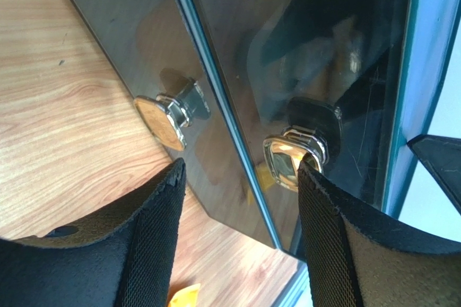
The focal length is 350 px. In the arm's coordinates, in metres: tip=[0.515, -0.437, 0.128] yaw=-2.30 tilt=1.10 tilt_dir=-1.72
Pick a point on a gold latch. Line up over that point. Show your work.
Gold latch: pixel (287, 160)
Going straight down, the gripper lands at: (88, 121)
Offset right in the picture ≈ 0.023 m
Offset up in the picture ≈ -0.003 m
Picture right, in the arm's axes = (cos(yaw), sin(yaw)) = (cos(-2.30), sin(-2.30)) = (-0.666, -0.746)
Picture up, in the arm's axes = (-sin(yaw), cos(yaw)) = (0.746, -0.666)
Move = offset right · picture right + offset up · picture up = 0.023 · (-0.666, -0.746) + (-0.003) · (0.746, -0.666) = (-0.018, -0.015) m
New position = tip + move = (0.515, -0.437) + (-0.018, -0.015) = (0.497, -0.452) m
Distance to move = √((-0.018)² + (-0.015)²) = 0.023 m
Already lined up (within 0.02 m)? 0.023 ≥ 0.02, so no
